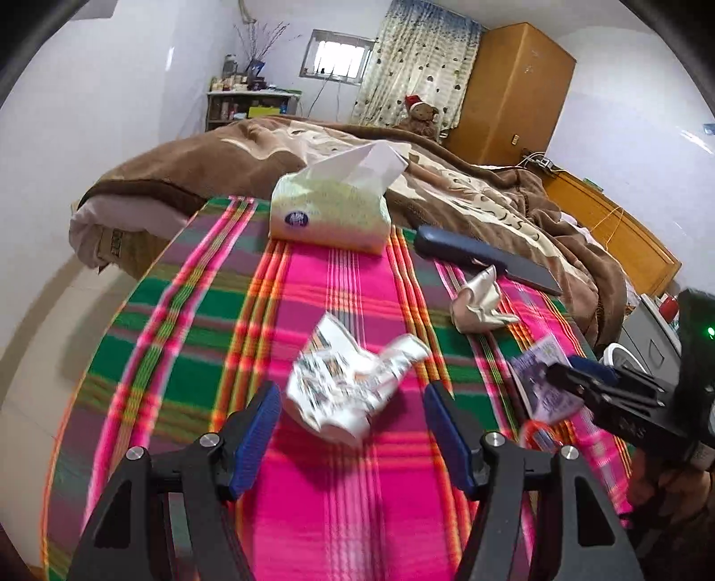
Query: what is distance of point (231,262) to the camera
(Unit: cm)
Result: 24.2 centimetres.
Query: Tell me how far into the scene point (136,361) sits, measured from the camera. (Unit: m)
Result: 0.143 metres.
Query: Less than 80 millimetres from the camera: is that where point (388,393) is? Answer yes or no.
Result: No.
